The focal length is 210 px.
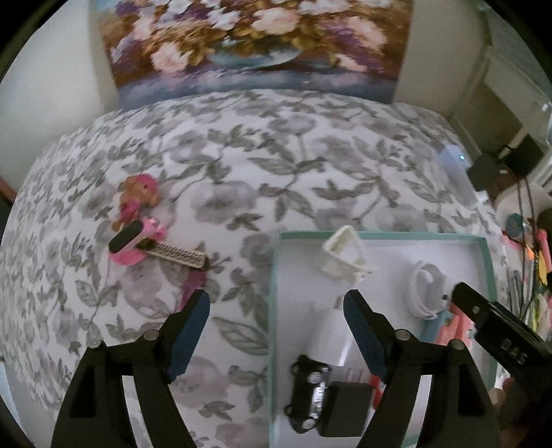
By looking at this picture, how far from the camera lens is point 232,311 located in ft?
0.626

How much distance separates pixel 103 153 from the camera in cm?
28.4

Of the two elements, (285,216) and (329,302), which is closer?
(329,302)

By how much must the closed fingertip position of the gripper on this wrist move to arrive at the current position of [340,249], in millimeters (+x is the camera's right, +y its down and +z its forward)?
(53, -25, 34)

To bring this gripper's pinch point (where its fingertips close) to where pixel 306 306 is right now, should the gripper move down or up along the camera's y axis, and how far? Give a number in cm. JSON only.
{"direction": "down", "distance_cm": 3.1}

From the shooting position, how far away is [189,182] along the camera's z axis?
0.246m

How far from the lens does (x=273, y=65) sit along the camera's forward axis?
29.6 centimetres

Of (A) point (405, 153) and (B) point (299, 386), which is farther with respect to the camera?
(A) point (405, 153)

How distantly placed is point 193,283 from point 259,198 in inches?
4.60

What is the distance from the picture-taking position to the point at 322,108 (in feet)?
1.024

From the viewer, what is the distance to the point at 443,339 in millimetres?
149

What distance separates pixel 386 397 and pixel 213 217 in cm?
22.2

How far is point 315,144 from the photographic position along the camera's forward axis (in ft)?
0.897

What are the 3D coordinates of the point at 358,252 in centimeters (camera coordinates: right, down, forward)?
(6.7, 1.3, 16.1)

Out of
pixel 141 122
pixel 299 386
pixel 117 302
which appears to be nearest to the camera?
pixel 299 386

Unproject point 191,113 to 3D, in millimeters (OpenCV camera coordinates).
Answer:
(-147, -219, 309)

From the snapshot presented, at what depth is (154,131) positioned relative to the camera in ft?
0.967

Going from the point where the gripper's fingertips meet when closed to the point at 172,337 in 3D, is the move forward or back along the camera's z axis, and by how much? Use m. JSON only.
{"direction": "back", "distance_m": 0.061}

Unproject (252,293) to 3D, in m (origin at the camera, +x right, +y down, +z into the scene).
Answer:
(-0.021, 0.054, 0.198)

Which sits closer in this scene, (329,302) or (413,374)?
(413,374)

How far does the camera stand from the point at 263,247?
0.216 metres

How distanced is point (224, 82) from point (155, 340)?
0.429 meters

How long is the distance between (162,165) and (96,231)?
137 mm

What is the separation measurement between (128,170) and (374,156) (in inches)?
14.67

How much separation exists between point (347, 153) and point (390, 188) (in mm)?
78

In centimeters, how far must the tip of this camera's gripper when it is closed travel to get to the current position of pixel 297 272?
7.6

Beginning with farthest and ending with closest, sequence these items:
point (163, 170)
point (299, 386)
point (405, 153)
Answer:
point (405, 153) → point (163, 170) → point (299, 386)
